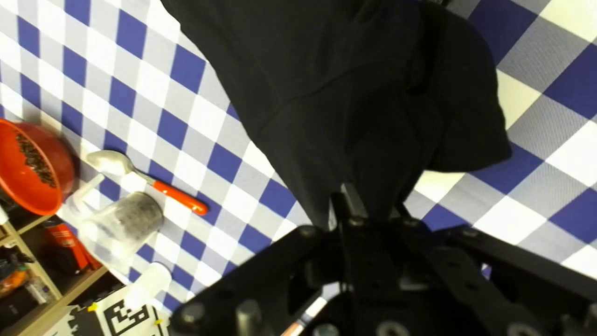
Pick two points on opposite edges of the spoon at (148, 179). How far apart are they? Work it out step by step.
Physical span ~ 19.2 cm
Opposite edges: (89, 153), (203, 203)
Span in pixels = sqrt((203 - 89)**2 + (203 - 153)**2) = 124 px
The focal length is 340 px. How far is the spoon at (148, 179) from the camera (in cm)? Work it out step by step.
Depth = focal length * physical span / span in pixels = 340 * 19.2 / 124 = 52.6 cm
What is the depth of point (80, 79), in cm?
48.8
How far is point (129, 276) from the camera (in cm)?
67.3
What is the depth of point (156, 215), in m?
0.54
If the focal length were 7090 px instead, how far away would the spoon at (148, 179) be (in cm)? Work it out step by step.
Depth = focal length * physical span / span in pixels = 7090 * 19.2 / 124 = 1097.8 cm
